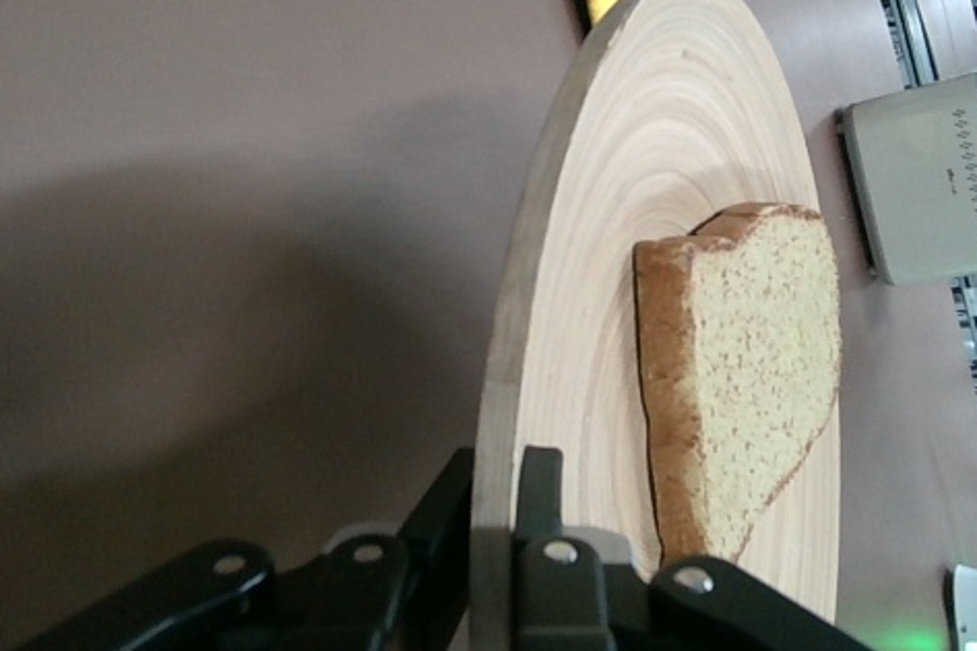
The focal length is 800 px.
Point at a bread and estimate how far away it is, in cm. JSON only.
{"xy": [736, 296], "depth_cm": 24.5}
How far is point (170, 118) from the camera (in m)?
0.262
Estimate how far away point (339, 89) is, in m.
0.327
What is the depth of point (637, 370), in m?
0.228
